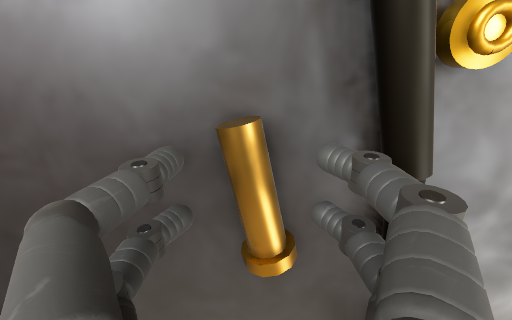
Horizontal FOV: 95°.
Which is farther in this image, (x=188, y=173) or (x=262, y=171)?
(x=188, y=173)

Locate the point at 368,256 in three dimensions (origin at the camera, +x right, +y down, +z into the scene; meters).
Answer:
(0.049, 0.042, 0.102)

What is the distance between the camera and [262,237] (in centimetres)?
15.2

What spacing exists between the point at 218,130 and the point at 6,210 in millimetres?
182

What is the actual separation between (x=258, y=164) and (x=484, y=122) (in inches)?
6.04

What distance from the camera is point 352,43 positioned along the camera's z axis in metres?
0.137

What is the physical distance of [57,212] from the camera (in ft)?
0.228

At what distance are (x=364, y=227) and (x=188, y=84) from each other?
12.7cm

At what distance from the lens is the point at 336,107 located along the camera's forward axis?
0.151 metres

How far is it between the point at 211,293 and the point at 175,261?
0.160ft

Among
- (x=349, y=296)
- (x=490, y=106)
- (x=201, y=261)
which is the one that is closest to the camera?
(x=490, y=106)

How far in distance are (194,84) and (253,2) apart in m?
0.056

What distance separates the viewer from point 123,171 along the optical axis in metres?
0.094

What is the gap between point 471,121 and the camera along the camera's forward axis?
0.513ft

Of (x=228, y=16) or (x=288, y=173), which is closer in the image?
(x=228, y=16)

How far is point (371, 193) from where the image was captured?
91mm

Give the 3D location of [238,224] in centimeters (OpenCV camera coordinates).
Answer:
(-1.4, 5.1, 18.8)

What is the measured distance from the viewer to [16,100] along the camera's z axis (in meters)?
0.147

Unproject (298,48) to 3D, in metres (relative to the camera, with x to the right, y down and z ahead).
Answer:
(0.025, -0.065, 0.137)

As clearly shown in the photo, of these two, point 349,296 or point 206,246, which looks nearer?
point 206,246

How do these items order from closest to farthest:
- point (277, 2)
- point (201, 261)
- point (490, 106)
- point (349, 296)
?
point (277, 2) → point (490, 106) → point (201, 261) → point (349, 296)

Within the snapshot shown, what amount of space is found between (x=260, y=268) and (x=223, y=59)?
13.2 centimetres

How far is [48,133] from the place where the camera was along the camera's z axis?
15.6 centimetres
